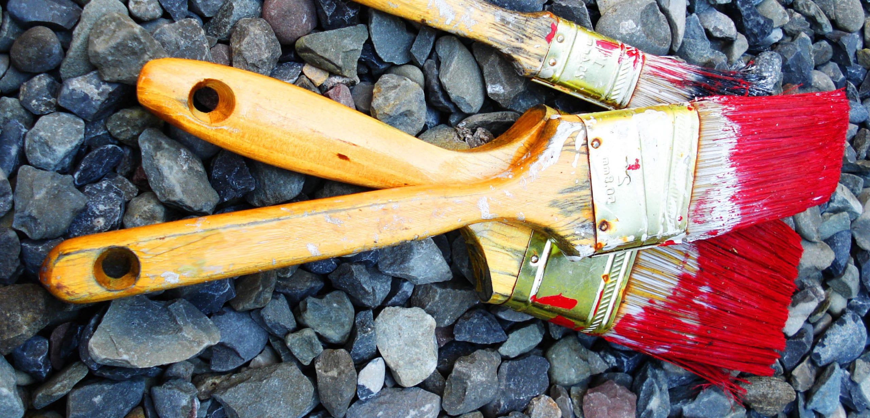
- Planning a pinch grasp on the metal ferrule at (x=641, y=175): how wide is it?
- Approximately 0.053 m.
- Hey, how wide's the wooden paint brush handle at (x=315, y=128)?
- Approximately 0.027 m.
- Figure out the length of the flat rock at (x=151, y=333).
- Approximately 0.043 m.
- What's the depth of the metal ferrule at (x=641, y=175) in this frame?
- Approximately 0.292 m.
